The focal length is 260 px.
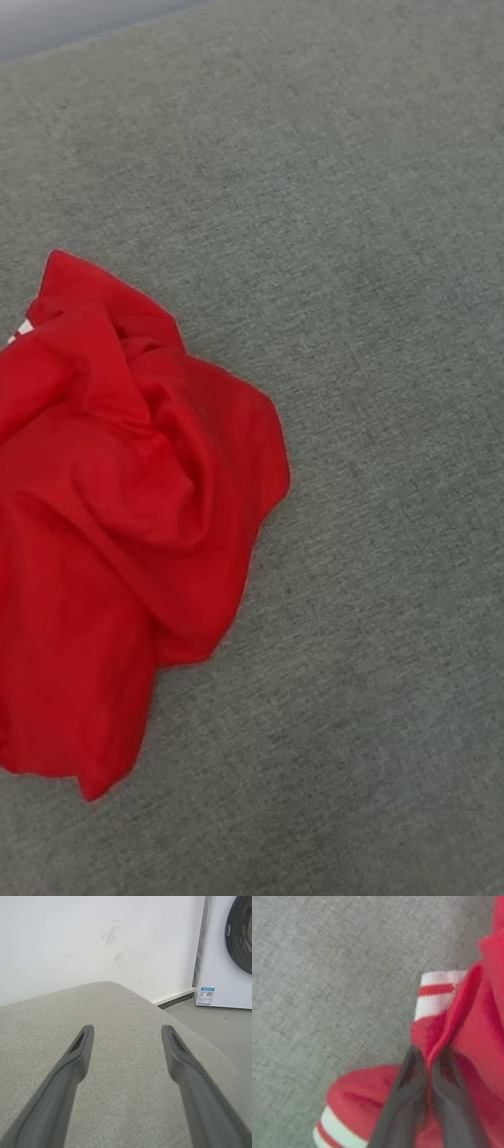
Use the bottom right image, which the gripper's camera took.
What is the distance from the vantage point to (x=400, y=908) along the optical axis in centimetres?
10.7

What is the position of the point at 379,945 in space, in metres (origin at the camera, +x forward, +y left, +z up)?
(0.109, -0.001, 0.031)

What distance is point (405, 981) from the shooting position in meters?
0.106

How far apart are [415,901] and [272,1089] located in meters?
0.097

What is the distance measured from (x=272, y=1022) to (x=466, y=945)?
0.086 meters

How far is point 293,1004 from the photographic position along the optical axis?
11.7 centimetres

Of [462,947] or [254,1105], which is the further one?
[254,1105]

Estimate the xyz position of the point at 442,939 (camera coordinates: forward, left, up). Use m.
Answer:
(0.103, -0.025, 0.033)

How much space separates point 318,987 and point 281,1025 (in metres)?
0.022

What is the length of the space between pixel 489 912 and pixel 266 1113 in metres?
0.124

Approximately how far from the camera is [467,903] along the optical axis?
10.0cm

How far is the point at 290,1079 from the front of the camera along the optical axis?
11.8cm

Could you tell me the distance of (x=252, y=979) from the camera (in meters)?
0.122

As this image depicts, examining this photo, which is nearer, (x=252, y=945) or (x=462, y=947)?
(x=462, y=947)

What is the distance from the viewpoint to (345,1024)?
0.112 metres

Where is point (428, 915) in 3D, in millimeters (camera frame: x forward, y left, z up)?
(104, -20, 43)

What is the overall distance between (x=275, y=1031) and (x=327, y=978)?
0.031 m

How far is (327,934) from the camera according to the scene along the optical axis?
4.49 inches

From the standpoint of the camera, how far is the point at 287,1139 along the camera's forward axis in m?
0.118

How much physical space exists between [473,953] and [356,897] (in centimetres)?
5.2
